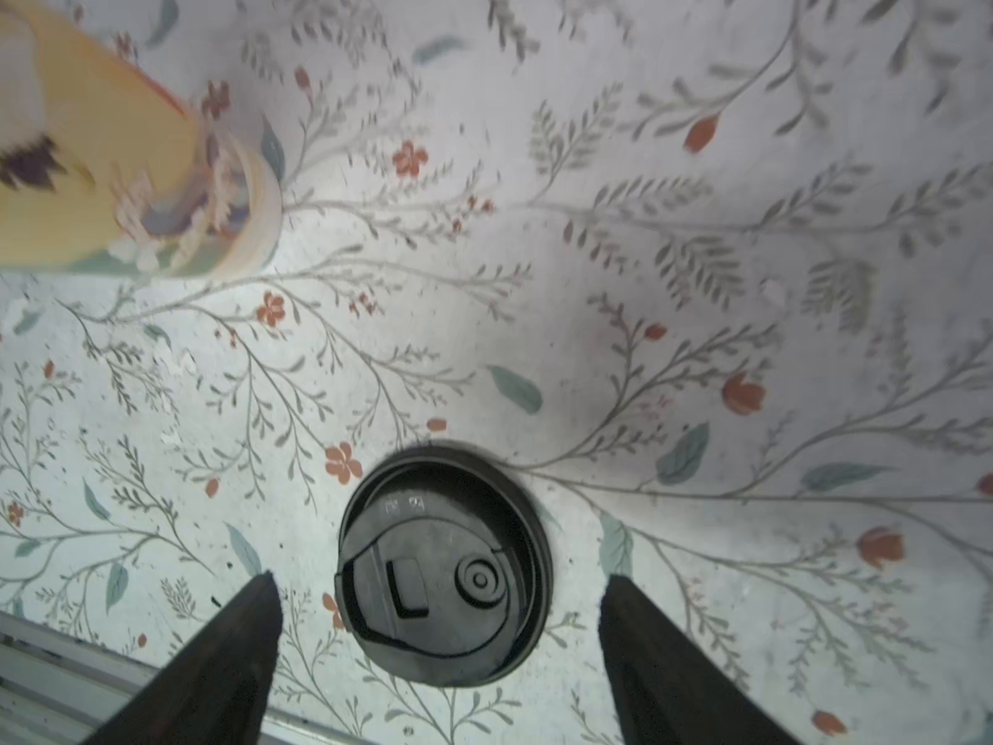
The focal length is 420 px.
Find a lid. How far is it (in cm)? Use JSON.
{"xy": [442, 568], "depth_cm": 15.6}
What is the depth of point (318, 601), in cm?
19.7
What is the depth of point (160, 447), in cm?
22.3
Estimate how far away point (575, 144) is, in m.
0.15
